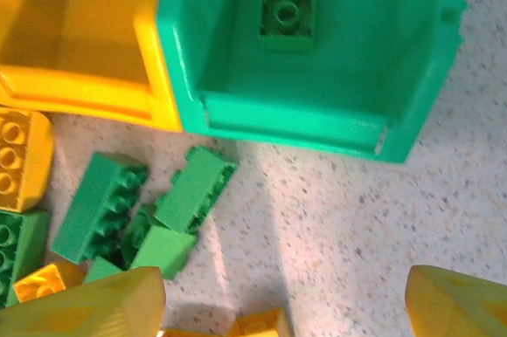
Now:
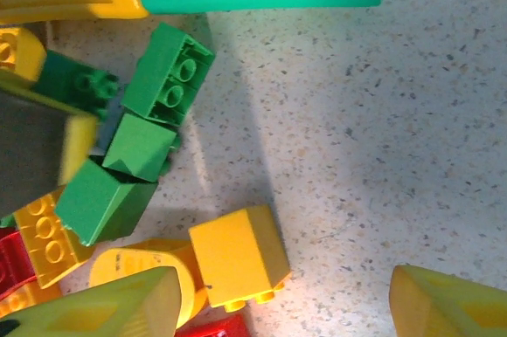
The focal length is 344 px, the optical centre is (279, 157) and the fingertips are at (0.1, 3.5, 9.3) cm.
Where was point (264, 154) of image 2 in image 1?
[282, 261]
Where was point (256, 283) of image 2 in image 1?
out of view
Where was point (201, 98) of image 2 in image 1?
[223, 202]
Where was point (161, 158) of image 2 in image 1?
[181, 258]
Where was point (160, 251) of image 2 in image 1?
out of view
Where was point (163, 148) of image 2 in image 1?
[184, 251]
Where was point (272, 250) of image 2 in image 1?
out of view
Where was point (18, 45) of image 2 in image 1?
[32, 130]
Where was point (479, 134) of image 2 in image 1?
[462, 266]
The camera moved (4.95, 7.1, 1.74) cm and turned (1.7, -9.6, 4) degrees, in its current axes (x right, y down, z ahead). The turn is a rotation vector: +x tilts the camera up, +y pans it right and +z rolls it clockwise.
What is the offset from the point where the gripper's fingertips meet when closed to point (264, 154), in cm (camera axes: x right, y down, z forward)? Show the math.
In image 1: (282, 261)
Lens distortion: small
Without the rotation = (282, 261) rotated by (-1.7, 9.6, -4) degrees = (348, 272)
Shift in y = 272 - 154 = 118 px
Pixels from centre = 272 - 157 = 115 px
Depth = (focal length * move down - pixels from centre * move ahead) / shift = (344 * 7.1 - 115 * 1.74) / 118 = (2442.4 - 200.1) / 118 = 2242.3 / 118 = 19.0 cm
Right of the camera = (x - centre x) * depth / focal length = (264 - 279) * 19.0 / 344 = -0.8 cm
Down from the camera = (y - centre y) * depth / focal length = (154 - 157) * 19.0 / 344 = -0.2 cm
Offset = (right, down, depth) - fingertips = (-0.8, -0.2, 19.0) - (0.1, 3.5, 9.3) = (-0.9, -3.7, 9.7) cm
Between the fingers? no
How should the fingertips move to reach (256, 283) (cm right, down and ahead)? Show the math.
In image 1: out of view, so can't triangulate
Depth: about 15.1 cm
Right of the camera = (x - centre x) * depth / focal length = (256 - 279) * 15.1 / 344 = -1.0 cm
Down from the camera = (y - centre y) * depth / focal length = (283 - 157) * 15.1 / 344 = 5.5 cm
Offset = (right, down, depth) - fingertips = (-1.0, 5.5, 15.1) - (0.1, 3.5, 9.3) = (-1.1, 2.0, 5.8) cm
Between the fingers? no
